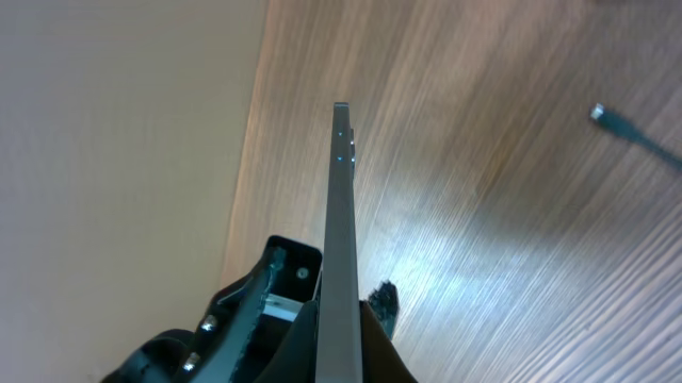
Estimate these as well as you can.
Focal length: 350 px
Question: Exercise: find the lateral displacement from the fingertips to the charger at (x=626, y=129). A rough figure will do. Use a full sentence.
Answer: The horizontal offset in the image from the tool tip to the charger at (x=626, y=129) is 23 cm right.

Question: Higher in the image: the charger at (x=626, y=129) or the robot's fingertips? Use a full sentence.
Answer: The charger at (x=626, y=129) is higher in the image.

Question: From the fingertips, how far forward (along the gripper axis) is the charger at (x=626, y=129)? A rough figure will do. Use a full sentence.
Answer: Projected onto the approach axis, the distance from the fingertips to the charger at (x=626, y=129) comes to 20 cm.

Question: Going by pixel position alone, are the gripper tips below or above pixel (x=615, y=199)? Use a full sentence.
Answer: The gripper tips appear below pixel (x=615, y=199) in the picture.

